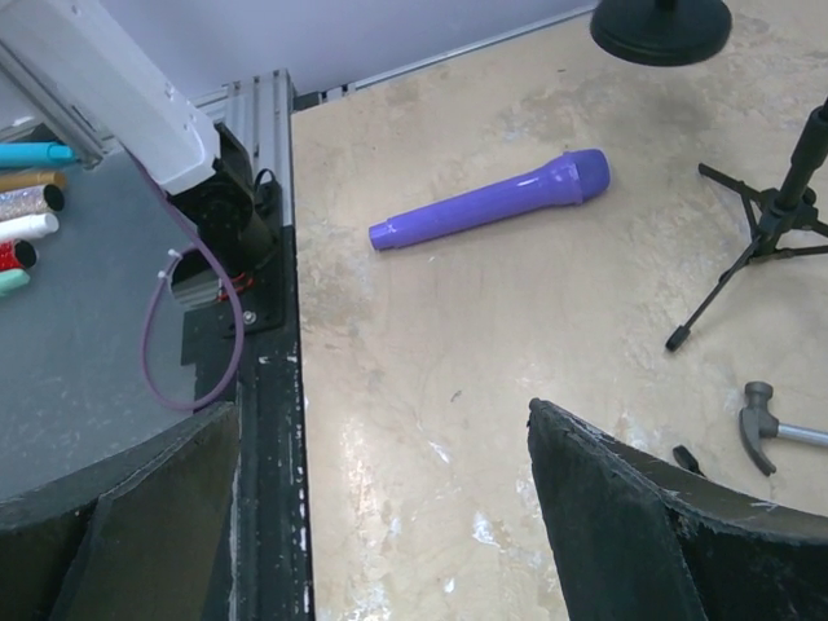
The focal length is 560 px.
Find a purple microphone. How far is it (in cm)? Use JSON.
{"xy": [569, 180], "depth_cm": 51.0}
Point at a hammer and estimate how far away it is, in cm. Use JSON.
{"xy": [760, 426], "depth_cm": 39.5}
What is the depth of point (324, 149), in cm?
68.5
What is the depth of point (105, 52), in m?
0.39
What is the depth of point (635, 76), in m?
0.60
